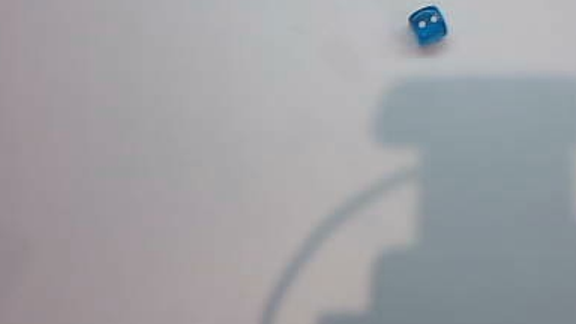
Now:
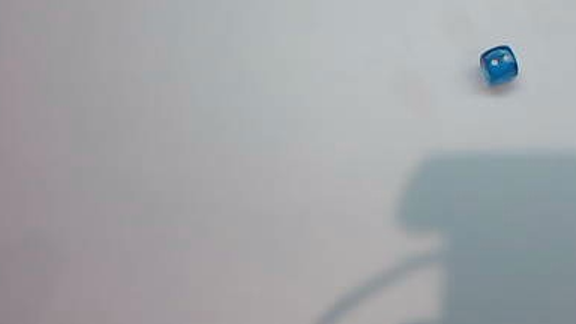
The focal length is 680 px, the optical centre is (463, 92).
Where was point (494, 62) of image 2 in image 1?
[422, 23]
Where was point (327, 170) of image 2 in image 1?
[261, 139]
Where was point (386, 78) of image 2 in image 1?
[315, 44]
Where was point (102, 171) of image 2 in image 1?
[31, 152]
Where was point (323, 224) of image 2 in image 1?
[259, 192]
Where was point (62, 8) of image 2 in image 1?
out of view
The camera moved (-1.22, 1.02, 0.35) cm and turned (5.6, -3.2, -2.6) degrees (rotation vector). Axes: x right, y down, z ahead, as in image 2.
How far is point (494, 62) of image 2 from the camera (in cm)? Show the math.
Same point in image 1: (422, 23)
Lens distortion: small
With the camera's turn undone = (422, 23) rotated by (-5.6, 3.2, 2.6) degrees = (462, 89)
Shift in x = 462 - 494 = -32 px
Pixels from centre = 462 - 463 = -1 px
Depth = (focal length · move right - pixels from centre · move ahead) / shift = (680 · (-1.22) - (-1) · 0.35) / (-32) = (-829.6 - (-0.35)) / (-32) = -829.25 / (-32) = 25.9 cm
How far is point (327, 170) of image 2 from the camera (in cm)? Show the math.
Same point in image 1: (261, 139)
Lens distortion: small
With the camera's turn undone = (261, 139) rotated by (-5.6, 3.2, 2.6) degrees = (296, 197)
Shift in x = 296 - 327 = -31 px
Pixels from centre = 296 - 463 = -167 px
Depth = (focal length · move right - pixels from centre · move ahead) / shift = (680 · (-1.22) - (-167) · 0.35) / (-31) = (-829.6 - (-58.45)) / (-31) = -771.15 / (-31) = 24.9 cm
